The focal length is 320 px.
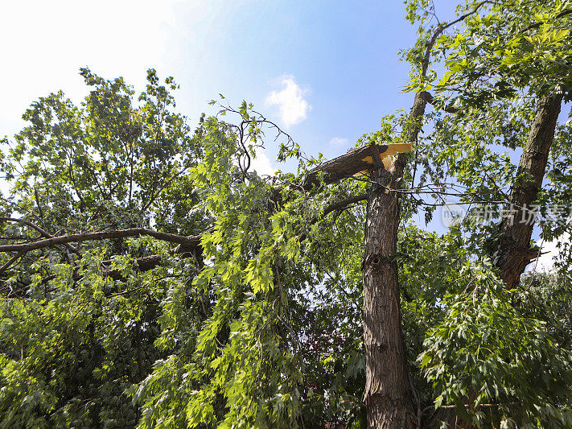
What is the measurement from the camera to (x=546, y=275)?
8.35 m

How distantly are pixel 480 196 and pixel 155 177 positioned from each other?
915 centimetres

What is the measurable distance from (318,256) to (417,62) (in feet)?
15.0

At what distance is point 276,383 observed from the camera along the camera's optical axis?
276 cm

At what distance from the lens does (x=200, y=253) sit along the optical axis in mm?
5114

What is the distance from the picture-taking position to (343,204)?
455 centimetres

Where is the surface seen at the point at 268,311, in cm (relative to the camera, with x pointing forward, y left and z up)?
(306, 17, -93)

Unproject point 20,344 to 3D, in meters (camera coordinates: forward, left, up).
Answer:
(4.10, 3.32, -1.63)

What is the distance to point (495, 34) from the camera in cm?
297

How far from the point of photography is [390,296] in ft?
11.2

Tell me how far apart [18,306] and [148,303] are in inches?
72.2

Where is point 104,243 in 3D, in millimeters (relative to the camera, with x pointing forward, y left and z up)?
(6881, 3833, -617)

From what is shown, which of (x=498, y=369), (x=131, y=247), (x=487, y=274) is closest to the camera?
(x=498, y=369)

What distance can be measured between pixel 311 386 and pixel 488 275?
2639mm

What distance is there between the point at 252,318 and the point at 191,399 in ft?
2.75

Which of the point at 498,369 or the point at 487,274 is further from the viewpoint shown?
the point at 487,274

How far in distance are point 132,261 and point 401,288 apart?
4.10 m

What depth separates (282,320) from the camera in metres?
3.48

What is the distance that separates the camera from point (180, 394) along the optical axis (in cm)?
318

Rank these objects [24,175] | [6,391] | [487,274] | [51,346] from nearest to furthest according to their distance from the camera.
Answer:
[487,274] < [6,391] < [51,346] < [24,175]

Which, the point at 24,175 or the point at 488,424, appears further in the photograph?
the point at 24,175

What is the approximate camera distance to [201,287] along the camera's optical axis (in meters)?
3.54

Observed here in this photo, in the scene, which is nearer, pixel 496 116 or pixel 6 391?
pixel 6 391
